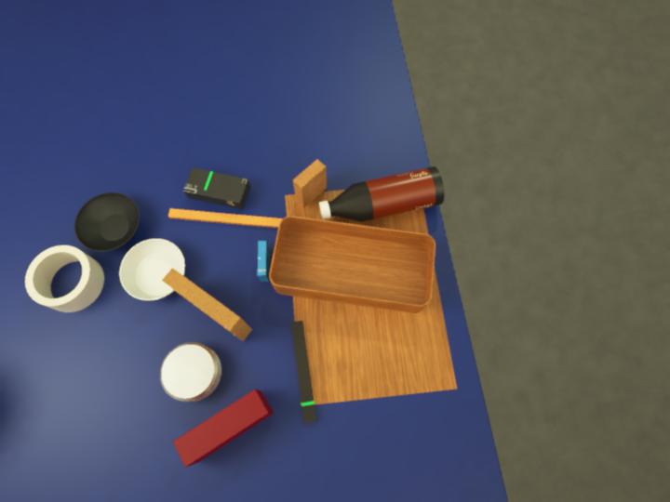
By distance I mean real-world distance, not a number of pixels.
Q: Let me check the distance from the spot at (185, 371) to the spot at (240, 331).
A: 100 millimeters
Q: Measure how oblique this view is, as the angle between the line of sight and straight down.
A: 19°
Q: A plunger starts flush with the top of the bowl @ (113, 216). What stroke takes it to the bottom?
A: 28 millimeters
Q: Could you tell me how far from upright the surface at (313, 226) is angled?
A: 1°
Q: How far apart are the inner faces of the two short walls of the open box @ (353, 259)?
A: 247 millimeters
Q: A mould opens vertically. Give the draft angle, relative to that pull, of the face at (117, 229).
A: 90°
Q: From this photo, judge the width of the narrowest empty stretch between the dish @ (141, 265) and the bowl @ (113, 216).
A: 14 millimeters
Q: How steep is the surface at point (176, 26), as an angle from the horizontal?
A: 0°
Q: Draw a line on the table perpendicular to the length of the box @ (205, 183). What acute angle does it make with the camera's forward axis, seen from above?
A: 13°
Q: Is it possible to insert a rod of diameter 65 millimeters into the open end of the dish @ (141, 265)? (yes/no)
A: yes
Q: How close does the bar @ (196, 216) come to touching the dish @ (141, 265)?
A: 54 millimeters
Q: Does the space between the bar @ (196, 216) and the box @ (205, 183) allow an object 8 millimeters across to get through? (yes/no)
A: yes
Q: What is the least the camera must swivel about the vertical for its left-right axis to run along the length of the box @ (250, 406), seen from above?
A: 32°
